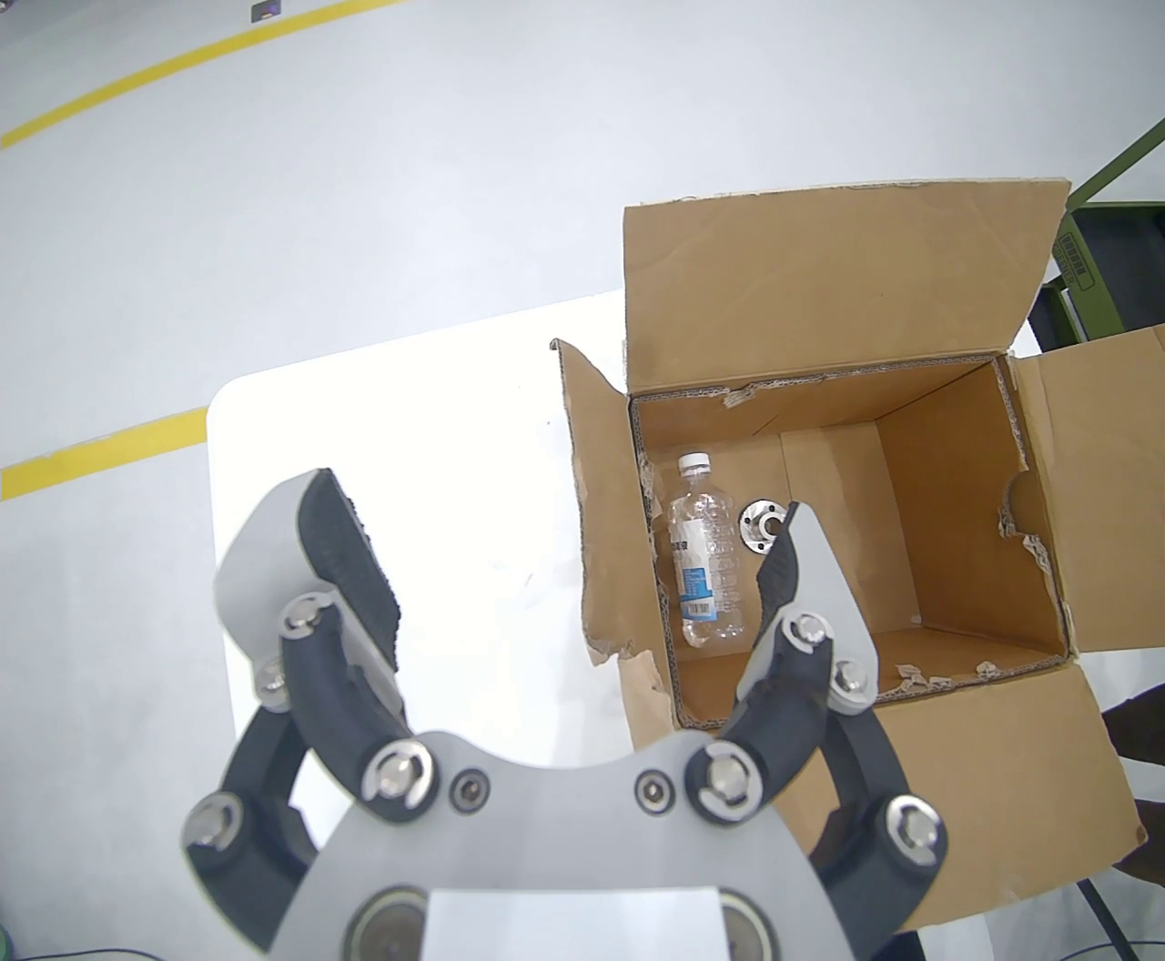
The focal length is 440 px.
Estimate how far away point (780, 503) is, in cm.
46.1
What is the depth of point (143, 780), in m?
0.99
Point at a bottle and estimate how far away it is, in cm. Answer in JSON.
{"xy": [704, 565], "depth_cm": 40.9}
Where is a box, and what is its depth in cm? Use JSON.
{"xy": [919, 766], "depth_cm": 25.7}
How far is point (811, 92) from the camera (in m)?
1.29
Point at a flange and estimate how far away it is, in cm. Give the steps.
Position in the image: (763, 526)
Opposite edges: (747, 548), (769, 500)
Span in pixels = √((769 − 747)² + (548 − 500)²) = 53 px
Real span ≈ 5.6 cm
Distance from the camera = focal length × real span / span in pixels = 440 × 5.6 / 53 = 46.5 cm
